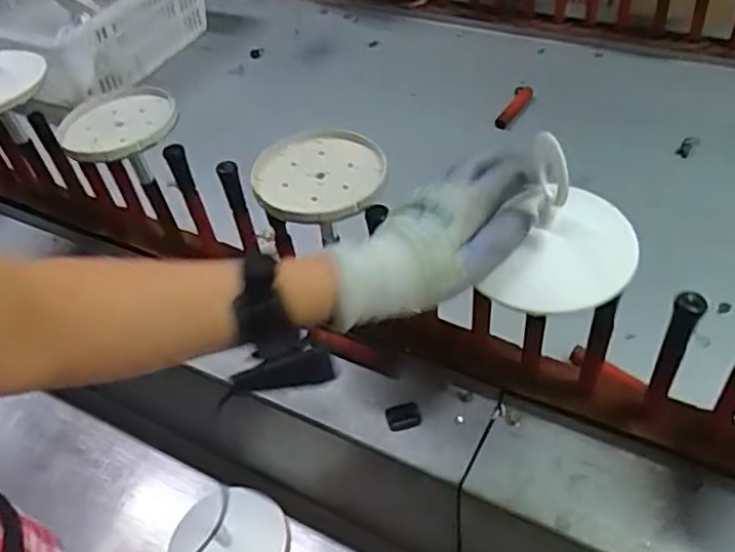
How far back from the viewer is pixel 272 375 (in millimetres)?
446

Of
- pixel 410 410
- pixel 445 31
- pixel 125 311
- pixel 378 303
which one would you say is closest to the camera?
pixel 125 311

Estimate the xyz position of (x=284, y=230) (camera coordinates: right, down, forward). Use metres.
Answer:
(-0.079, -0.044, 0.629)

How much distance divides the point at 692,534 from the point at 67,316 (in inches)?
18.27

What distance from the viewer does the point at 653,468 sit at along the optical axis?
0.520 meters

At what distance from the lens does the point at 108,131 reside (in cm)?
62.9

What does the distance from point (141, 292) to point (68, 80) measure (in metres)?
0.676

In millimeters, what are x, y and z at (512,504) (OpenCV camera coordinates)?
(117, 185, 523)

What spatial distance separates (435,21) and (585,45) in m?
0.239

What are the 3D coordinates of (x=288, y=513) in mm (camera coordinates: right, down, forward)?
(-87, 263, 726)

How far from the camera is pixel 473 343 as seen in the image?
616 mm

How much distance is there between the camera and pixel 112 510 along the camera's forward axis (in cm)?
76.0

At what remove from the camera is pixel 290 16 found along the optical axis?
114.1 cm

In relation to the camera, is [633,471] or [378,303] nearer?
[378,303]

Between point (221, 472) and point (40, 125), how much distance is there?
1.419 feet

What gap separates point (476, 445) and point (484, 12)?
0.732 m

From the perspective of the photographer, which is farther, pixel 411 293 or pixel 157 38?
pixel 157 38

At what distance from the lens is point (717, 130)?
88.9 centimetres

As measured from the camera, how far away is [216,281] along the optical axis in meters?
0.410

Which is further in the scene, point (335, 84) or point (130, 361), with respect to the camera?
point (335, 84)

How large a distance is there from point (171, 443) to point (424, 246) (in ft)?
1.703

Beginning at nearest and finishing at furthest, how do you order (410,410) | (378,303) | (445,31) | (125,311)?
1. (125,311)
2. (378,303)
3. (410,410)
4. (445,31)

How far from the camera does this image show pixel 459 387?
598 mm
